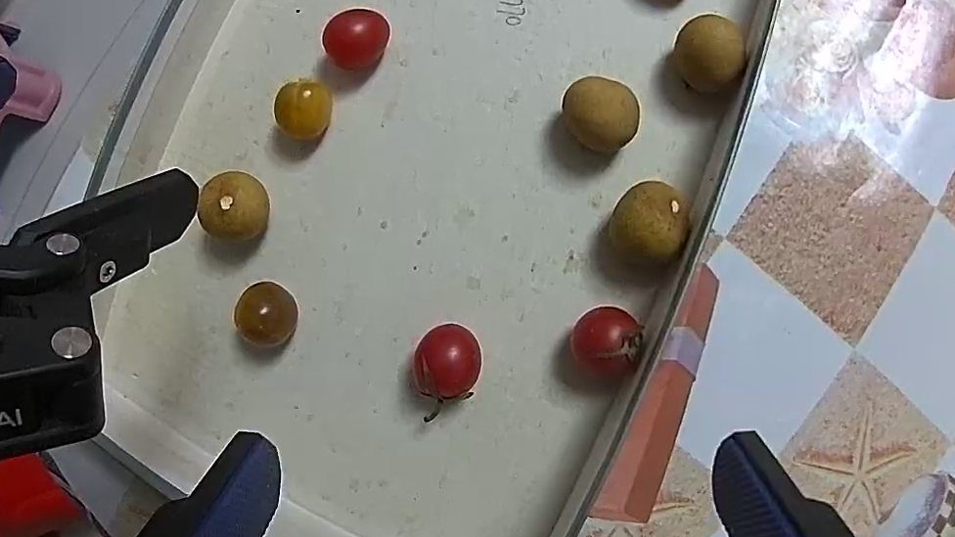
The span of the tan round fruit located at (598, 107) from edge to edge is 2.6 cm.
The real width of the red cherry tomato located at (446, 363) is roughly 2.3 cm.
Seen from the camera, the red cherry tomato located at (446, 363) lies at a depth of 18.6 cm.
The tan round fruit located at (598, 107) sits 18.1 cm from the camera.
